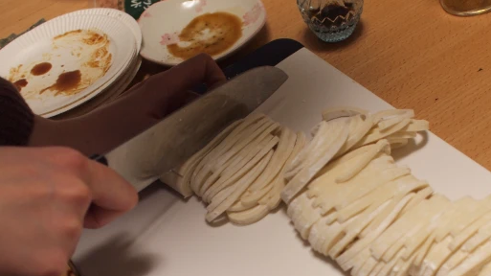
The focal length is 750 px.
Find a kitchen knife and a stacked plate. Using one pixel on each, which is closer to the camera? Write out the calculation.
Kitchen knife: pixel (192, 127), depth ≈ 71.7 cm
Stacked plate: pixel (71, 61), depth ≈ 88.4 cm
Compare the depths: 71.7 < 88.4
Answer: kitchen knife
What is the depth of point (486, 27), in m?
0.798
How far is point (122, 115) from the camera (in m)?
0.754
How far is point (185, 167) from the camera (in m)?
0.711
